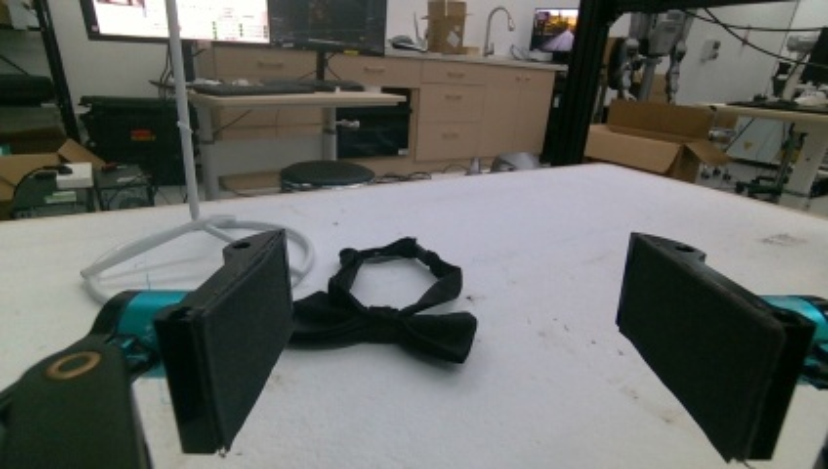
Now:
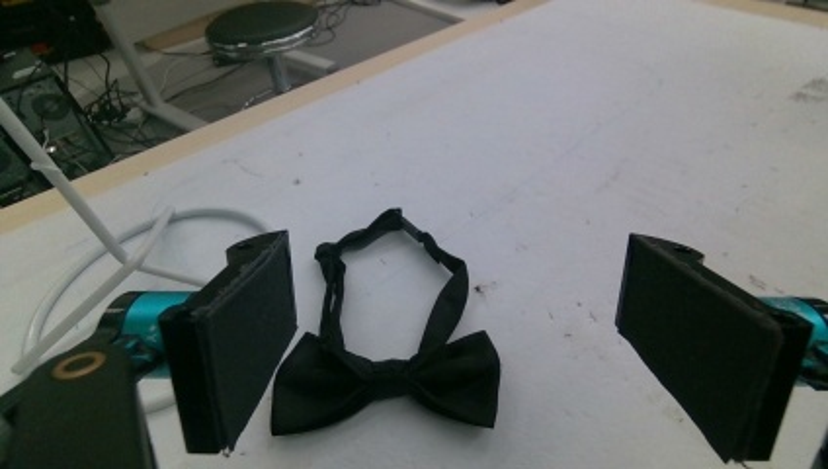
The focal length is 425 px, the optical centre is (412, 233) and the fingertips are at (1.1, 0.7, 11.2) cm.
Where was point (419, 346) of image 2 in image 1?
[412, 307]
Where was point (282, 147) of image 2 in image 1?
[329, 205]
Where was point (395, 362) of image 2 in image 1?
[390, 309]
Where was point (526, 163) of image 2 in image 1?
[526, 240]
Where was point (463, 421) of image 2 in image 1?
[439, 356]
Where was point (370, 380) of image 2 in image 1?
[367, 313]
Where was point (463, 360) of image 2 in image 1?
[446, 317]
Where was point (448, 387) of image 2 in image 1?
[430, 333]
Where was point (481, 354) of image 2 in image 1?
[462, 317]
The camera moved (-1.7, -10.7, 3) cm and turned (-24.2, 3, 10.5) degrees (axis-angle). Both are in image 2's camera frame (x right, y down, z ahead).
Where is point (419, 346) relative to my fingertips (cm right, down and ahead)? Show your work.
In image 1: (412, 307)
Lens distortion: small
Without the rotation = (412, 307) rotated by (24.2, -3, -10.5) degrees = (386, 126)
Parallax in y = 126 − 346 = -220 px
Pixels from centre = 126 − 233 = -107 px
Depth = (focal length × move down − pixels from centre × move ahead) ÷ parallax = (425 × (-10.7) − (-107) × 3) ÷ (-220) = (-4547.5 − (-321)) ÷ (-220) = -4226.5 ÷ (-220) = 19.2 cm
Right of the camera = (x − centre x) × depth ÷ focal length = (419 − 412) × 19.2 ÷ 425 = 0.3 cm
Down from the camera = (y − centre y) × depth ÷ focal length = (346 − 233) × 19.2 ÷ 425 = 5.1 cm
From the fingertips = (right, down, depth) − fingertips = (0.3, 5.1, 19.2) − (1.1, 0.7, 11.2) = (-0.8, 4.4, 8.0) cm
Between the fingers? no
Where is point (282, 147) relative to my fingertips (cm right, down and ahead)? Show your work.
In image 1: (329, 205)
Lens distortion: small
Without the rotation = (329, 205) rotated by (24.2, -3, -10.5) degrees = (272, 28)
Parallax in y = 28 − 147 = -119 px
Pixels from centre = 28 − 233 = -205 px
Depth = (focal length × move down − pixels from centre × move ahead) ÷ parallax = (425 × (-10.7) − (-205) × 3) ÷ (-119) = (-4547.5 − (-615)) ÷ (-119) = -3932.5 ÷ (-119) = 33.0 cm
Right of the camera = (x − centre x) × depth ÷ focal length = (282 − 412) × 33.0 ÷ 425 = -10.1 cm
Down from the camera = (y − centre y) × depth ÷ focal length = (147 − 233) × 33.0 ÷ 425 = -6.7 cm
From the fingertips = (right, down, depth) − fingertips = (-10.1, -6.7, 33.0) − (1.1, 0.7, 11.2) = (-11.2, -7.4, 21.8) cm
Between the fingers? no
